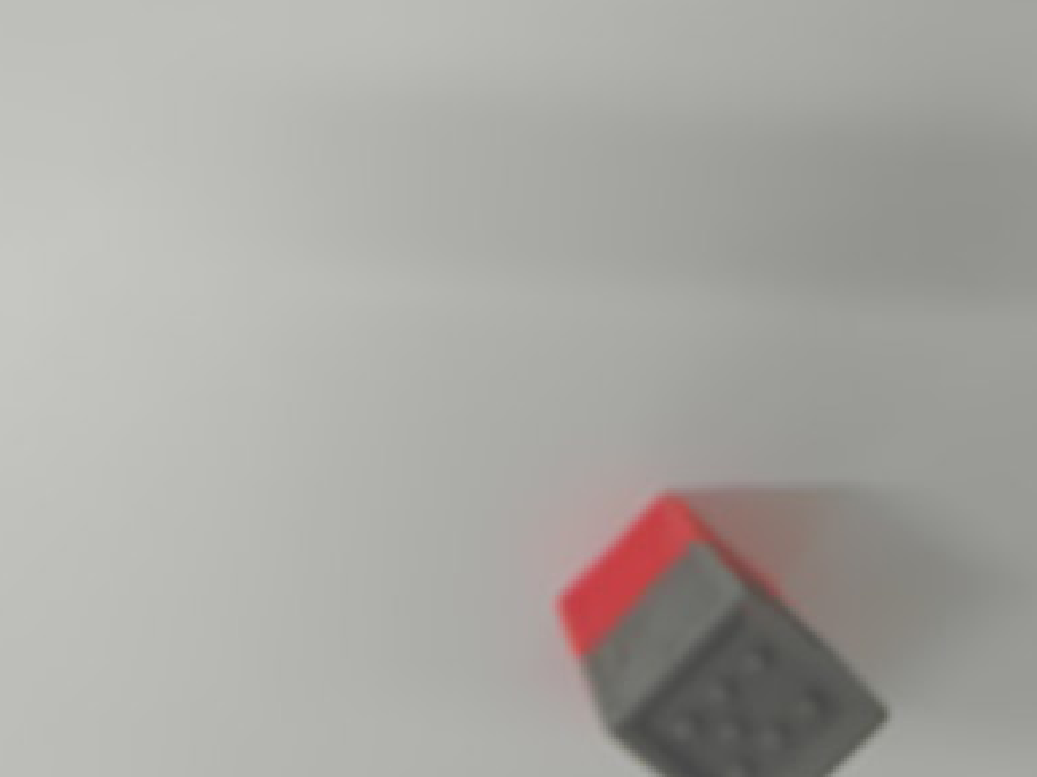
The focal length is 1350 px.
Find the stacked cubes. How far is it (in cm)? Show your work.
Location: (719, 673)
Opposite edges: (630, 750), (780, 600)
Apparent size = √((780 − 630)² + (750 − 600)²) = 212 px
Actual size ≈ 5.7 cm
Distance from the camera = focal length × actual size / apparent size = 1350 × 5.7 / 212 = 36.3 cm
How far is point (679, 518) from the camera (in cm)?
43.1
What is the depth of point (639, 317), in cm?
44.2
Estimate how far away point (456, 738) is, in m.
0.480
